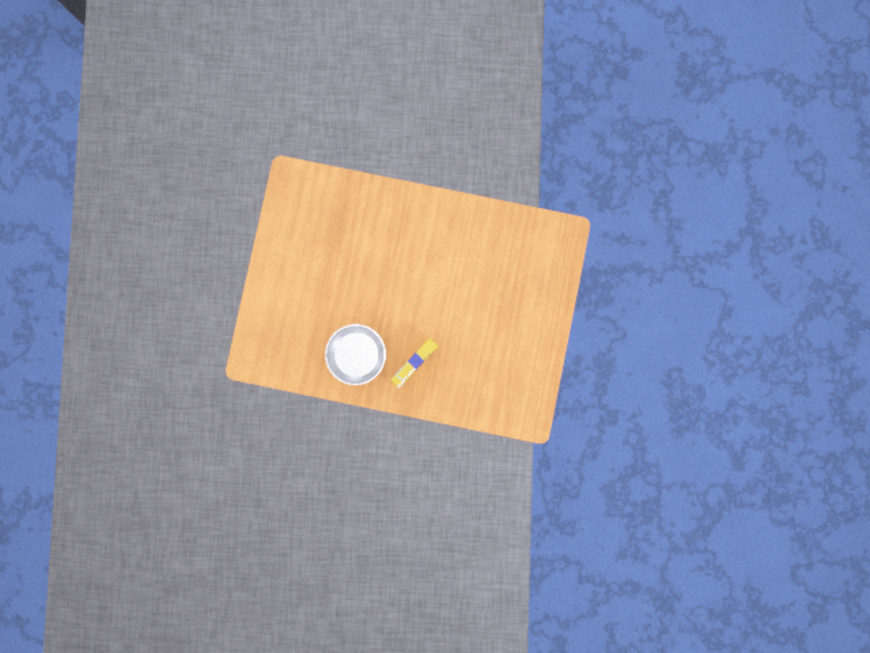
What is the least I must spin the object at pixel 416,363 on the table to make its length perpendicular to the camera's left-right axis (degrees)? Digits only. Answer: 46
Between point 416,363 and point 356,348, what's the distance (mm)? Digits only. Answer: 85
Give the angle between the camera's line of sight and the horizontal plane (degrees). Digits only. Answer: 87
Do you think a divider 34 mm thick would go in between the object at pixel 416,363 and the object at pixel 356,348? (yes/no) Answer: No
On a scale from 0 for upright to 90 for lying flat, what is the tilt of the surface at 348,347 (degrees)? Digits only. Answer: 90
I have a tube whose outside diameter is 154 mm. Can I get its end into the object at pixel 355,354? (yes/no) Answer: No
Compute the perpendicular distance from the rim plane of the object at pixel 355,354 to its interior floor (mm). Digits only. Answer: 10
